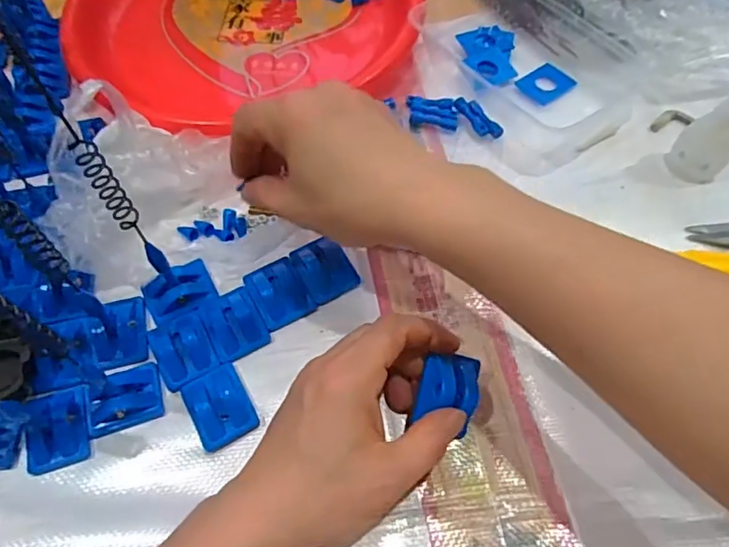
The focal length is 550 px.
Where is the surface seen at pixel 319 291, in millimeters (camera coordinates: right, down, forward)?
(-30, 12, 356)

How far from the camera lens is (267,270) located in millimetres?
364

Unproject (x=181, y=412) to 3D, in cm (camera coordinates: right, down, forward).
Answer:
(-11.0, 8.3, 32.9)

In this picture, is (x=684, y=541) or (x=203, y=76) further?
(x=203, y=76)

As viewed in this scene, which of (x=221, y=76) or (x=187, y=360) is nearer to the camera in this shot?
(x=187, y=360)

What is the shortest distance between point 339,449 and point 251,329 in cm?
11.6

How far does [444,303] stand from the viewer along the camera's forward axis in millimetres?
356

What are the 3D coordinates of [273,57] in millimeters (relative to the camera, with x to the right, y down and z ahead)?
(-79, -186, 472)

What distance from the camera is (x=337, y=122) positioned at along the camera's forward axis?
0.265 metres

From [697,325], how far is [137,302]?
306 millimetres

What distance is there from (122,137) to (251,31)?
0.580 ft

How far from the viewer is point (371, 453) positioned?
10.27 inches

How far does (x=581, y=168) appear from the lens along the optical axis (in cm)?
40.8

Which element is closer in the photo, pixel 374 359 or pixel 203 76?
pixel 374 359

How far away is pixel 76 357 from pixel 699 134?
0.433 m

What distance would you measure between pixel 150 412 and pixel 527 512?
218 mm

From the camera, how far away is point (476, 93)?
44.3 cm

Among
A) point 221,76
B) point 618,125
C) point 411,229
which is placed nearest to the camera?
point 411,229

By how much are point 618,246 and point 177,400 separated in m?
0.255

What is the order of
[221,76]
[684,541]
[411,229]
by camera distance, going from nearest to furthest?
[411,229] < [684,541] < [221,76]

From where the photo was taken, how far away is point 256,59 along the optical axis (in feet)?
1.546

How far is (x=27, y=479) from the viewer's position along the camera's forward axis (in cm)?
30.7

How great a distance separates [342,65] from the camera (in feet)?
1.527
